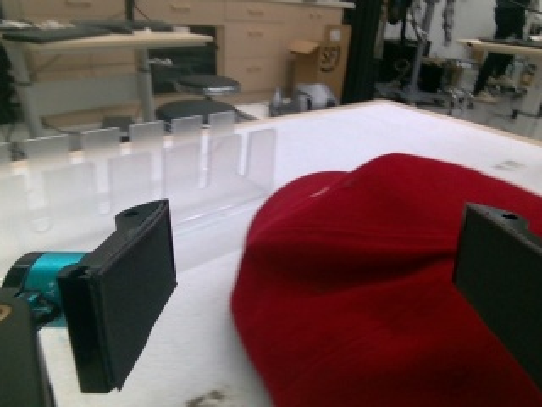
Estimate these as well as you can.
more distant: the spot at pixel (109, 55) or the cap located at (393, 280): the spot at pixel (109, 55)
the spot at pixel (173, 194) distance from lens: 11.3in
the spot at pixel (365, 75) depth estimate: 72.0in
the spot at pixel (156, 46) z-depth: 58.8in
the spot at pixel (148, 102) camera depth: 75.8in
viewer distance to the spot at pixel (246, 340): 7.1in
